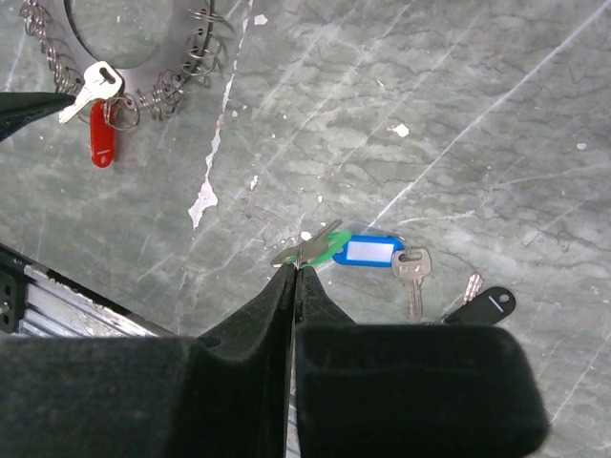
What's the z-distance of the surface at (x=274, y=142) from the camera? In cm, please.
roughly 25.2 cm
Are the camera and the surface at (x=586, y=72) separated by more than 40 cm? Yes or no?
no
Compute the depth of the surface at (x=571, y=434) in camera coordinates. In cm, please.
roughly 25.4 cm
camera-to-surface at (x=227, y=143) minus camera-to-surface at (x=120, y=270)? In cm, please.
roughly -5.9 cm
